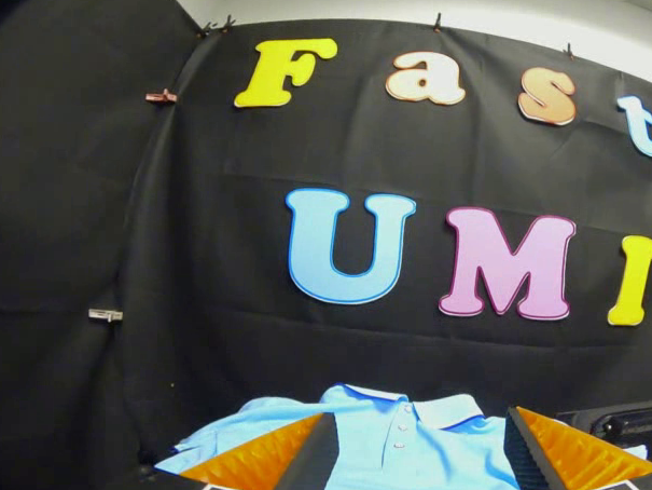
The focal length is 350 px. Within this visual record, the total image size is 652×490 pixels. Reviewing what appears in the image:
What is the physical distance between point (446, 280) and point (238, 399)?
2.274 ft

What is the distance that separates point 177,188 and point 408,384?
0.893m

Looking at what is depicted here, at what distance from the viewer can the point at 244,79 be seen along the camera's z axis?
96.1 centimetres

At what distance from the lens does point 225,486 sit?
0.077 m

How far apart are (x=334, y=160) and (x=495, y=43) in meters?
0.706

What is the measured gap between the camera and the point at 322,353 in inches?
33.32

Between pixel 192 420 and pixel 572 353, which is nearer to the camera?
pixel 572 353

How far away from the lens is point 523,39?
85.1cm

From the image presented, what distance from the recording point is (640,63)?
2.448ft

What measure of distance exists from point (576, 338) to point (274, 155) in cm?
100.3

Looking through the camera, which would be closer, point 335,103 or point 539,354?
point 539,354

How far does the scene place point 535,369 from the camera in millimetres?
739

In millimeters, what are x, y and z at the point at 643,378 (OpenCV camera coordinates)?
(929, 482, 641)

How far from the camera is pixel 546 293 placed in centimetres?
75.2

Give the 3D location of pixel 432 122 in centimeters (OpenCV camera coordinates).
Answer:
(27.0, -38.6, 85.8)

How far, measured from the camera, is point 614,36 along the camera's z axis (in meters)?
0.763

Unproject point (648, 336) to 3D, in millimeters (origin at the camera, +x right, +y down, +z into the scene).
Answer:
(930, 318, 660)

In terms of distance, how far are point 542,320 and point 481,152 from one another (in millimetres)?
541

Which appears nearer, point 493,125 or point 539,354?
point 539,354

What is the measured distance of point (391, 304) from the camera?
83.1cm

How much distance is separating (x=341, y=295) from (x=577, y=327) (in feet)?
2.112
